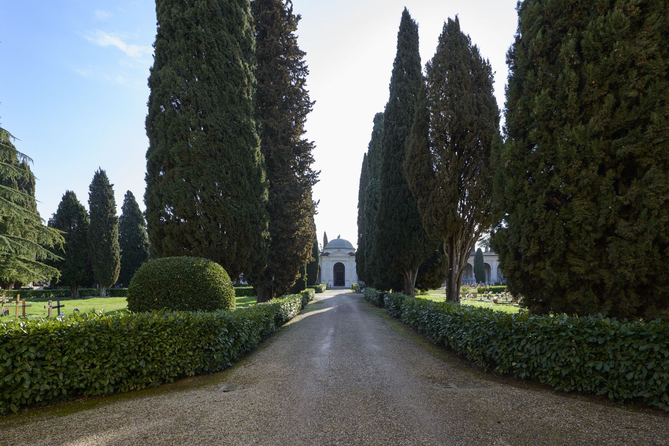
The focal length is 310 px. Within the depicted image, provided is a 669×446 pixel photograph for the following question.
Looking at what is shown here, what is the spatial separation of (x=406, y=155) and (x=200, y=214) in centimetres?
772

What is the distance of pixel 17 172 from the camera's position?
887cm

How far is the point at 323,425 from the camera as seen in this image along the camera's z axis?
3418mm

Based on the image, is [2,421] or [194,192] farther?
[194,192]

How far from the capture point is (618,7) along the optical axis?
4.90m

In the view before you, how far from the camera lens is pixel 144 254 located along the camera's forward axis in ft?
108

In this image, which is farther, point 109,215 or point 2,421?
point 109,215

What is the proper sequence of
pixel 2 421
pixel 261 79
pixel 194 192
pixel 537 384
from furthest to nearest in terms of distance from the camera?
1. pixel 261 79
2. pixel 194 192
3. pixel 537 384
4. pixel 2 421

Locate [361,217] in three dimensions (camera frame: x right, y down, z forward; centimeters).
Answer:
(272, -51, 3172)

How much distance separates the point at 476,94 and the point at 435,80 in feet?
4.73

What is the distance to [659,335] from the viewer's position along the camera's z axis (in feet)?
12.4

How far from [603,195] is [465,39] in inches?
323

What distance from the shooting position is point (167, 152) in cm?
941

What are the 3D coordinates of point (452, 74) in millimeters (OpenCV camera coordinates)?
(3936, -4948, 10477)

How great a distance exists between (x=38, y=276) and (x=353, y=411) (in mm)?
11787

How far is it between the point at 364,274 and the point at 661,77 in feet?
74.0

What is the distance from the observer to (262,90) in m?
14.0

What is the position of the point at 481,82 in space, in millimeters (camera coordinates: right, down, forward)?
(4961, -4748, 10594)

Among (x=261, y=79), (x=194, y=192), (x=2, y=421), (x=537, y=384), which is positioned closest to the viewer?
(x=2, y=421)

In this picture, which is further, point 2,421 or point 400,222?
point 400,222

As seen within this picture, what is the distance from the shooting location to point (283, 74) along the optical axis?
14.7 m

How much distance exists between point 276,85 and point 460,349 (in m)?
12.9

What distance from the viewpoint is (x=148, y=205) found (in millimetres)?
9508
